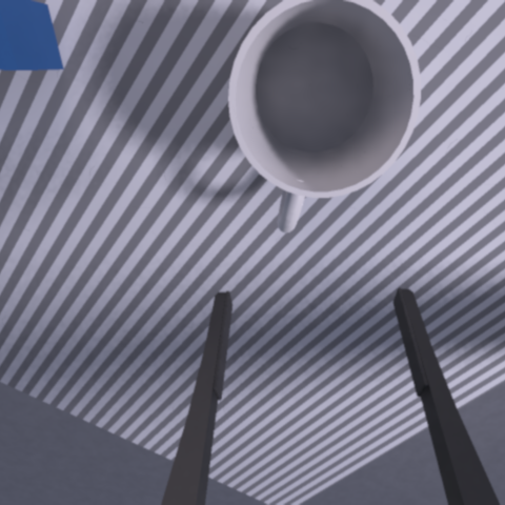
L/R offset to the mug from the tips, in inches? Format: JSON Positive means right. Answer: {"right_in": 0.7}
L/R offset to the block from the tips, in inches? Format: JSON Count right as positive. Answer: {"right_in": -6.1}
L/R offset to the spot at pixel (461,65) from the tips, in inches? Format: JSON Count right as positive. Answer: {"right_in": 4.1}
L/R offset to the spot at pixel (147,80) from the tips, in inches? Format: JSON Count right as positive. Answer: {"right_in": -3.9}
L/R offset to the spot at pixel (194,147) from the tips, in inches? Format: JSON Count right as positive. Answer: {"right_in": -2.9}
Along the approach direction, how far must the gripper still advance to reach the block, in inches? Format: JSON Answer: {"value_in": 5.7}
